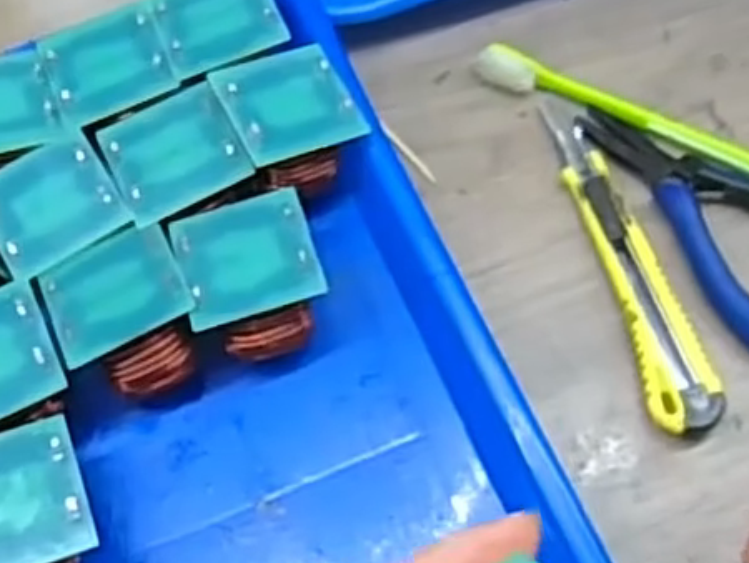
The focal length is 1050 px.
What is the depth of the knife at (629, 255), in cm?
38.8
